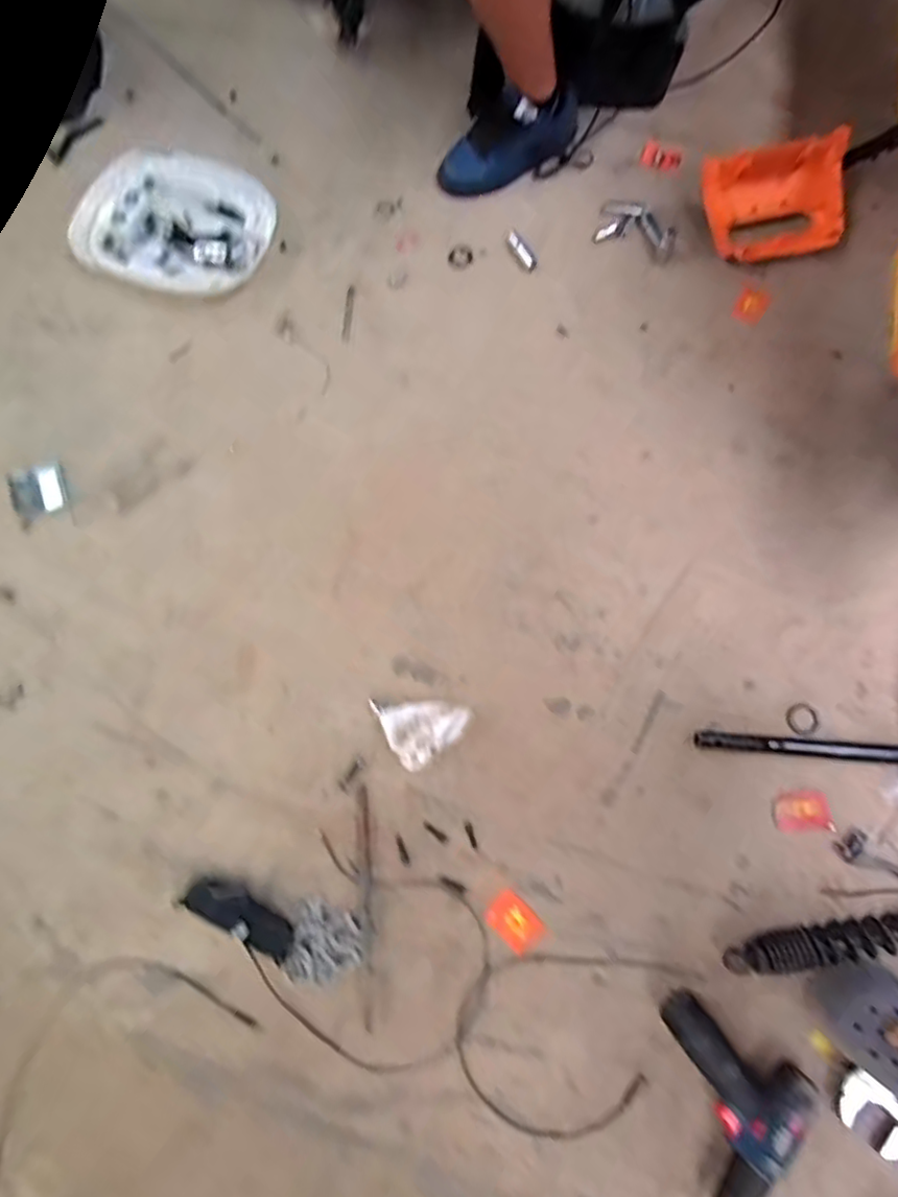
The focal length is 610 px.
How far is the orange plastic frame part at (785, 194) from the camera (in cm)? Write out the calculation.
Edges: (701, 194), (844, 194)
Real span: about 24.4 cm
Span in pixels = 844 - 701 = 143 px
Depth = focal length * real span / span in pixels = 610 * 24.4 / 143 = 104.1 cm
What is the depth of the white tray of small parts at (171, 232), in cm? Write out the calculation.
Edges: (67, 225), (276, 225)
Real span: about 37.5 cm
Span in pixels = 276 - 67 = 209 px
Depth = focal length * real span / span in pixels = 610 * 37.5 / 209 = 109.4 cm
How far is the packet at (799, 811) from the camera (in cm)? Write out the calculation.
Edges: (772, 811), (831, 811)
Real span: about 8.0 cm
Span in pixels = 831 - 772 = 59 px
Depth = focal length * real span / span in pixels = 610 * 8.0 / 59 = 82.7 cm
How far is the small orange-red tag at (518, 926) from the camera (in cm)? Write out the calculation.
Edges: (493, 900), (536, 945)
Real span: about 8.3 cm
Span in pixels = sqrt((536 - 493)^2 + (945 - 900)^2) = 62 px
Depth = focal length * real span / span in pixels = 610 * 8.3 / 62 = 81.7 cm
